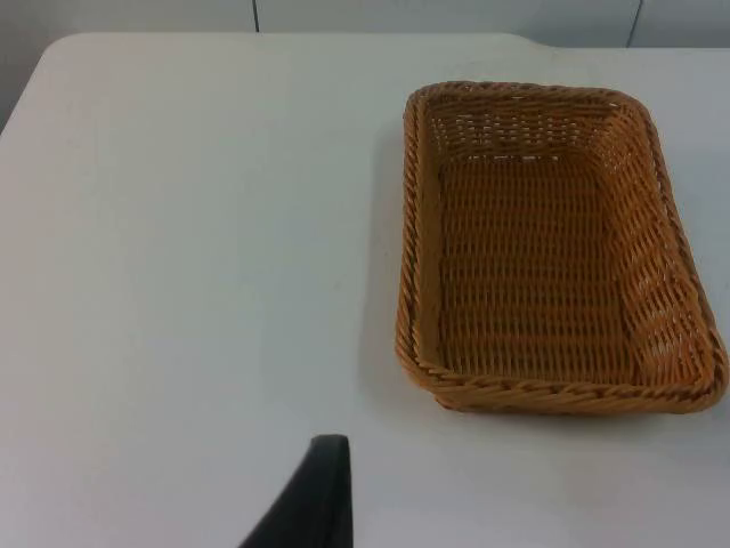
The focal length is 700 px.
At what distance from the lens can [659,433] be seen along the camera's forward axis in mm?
445

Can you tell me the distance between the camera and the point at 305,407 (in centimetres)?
44.8

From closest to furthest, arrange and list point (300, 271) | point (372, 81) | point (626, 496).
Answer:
1. point (626, 496)
2. point (300, 271)
3. point (372, 81)

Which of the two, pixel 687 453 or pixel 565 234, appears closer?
pixel 687 453

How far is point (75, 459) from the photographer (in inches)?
16.52

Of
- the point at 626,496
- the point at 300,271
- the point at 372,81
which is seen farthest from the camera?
the point at 372,81

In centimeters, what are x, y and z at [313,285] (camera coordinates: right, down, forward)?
(-4.2, 0.0, 51.5)

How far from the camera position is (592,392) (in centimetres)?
39.4

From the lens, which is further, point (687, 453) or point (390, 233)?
point (390, 233)

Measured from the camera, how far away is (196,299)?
50.4 cm

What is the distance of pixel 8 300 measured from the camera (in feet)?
1.64

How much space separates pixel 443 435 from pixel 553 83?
41.4 cm

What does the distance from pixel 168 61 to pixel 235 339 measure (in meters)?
0.36

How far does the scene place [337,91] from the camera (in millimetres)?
676

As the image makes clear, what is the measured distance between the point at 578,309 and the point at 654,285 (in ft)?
0.17

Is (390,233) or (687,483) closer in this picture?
(687,483)

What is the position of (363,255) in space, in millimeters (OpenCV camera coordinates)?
(-5, -24, 537)

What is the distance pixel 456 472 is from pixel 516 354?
0.313 feet

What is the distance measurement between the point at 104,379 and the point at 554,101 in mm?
402

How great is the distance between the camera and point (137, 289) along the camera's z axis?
0.51 meters

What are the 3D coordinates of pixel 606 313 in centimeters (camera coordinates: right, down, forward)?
(16.7, 1.9, 49.5)

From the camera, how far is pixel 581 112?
57.7 cm

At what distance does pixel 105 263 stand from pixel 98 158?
0.415 ft
